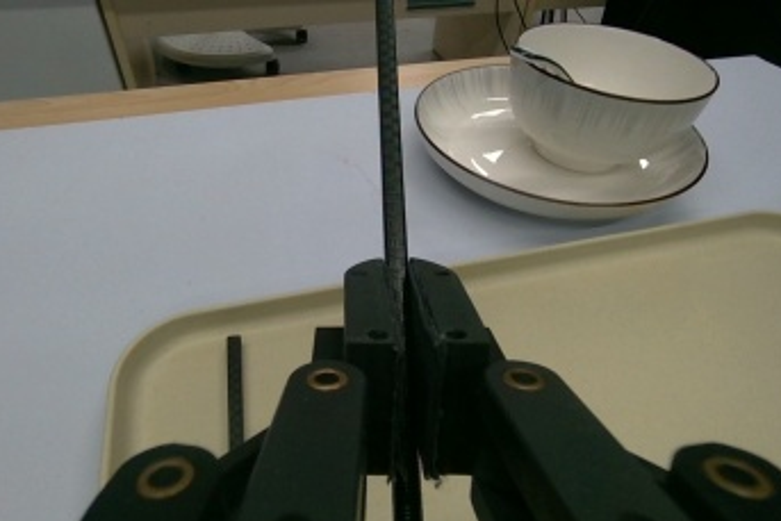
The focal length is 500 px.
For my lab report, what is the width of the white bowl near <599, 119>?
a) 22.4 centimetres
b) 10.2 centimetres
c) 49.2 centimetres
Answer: b
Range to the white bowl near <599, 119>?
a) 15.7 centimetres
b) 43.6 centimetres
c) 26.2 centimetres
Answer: c
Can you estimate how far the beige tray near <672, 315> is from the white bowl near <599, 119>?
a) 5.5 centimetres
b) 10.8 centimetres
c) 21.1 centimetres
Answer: b
